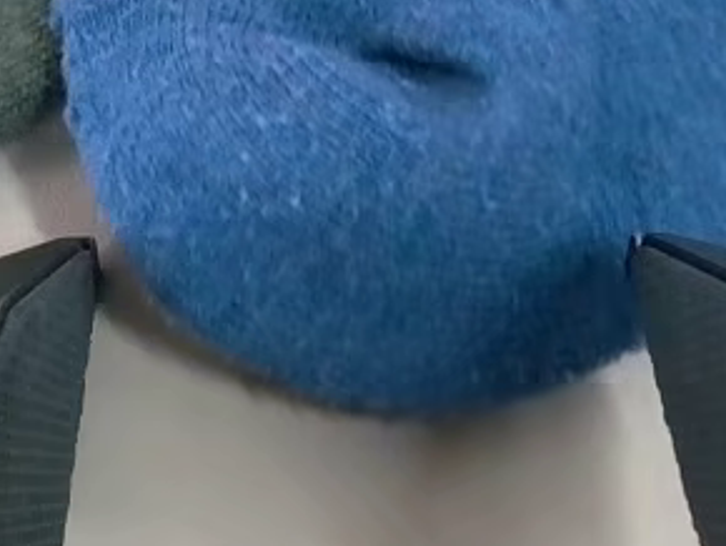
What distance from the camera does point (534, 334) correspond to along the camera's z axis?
10.5 cm

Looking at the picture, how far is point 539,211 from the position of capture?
0.329 feet

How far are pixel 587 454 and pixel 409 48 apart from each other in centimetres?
4.5

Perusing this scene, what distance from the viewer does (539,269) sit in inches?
4.01

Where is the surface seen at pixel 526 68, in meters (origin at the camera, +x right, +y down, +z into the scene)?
(0.017, -0.021, 0.102)

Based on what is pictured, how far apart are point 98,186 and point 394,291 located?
0.032 metres

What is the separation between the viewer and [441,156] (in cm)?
9.4

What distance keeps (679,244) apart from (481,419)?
0.026m

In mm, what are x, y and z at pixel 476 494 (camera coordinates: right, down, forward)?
(11, 22, 101)

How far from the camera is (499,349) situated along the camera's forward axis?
4.08 inches

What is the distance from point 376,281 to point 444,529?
25 mm

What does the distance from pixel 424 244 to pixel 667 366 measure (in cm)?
2.6

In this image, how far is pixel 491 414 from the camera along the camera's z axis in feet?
0.341

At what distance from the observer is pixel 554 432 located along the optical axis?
0.105 m

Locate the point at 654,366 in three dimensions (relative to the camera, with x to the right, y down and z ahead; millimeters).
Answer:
(29, 9, 101)

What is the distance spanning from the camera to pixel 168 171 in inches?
3.73

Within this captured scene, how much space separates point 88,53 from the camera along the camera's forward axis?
10.3cm
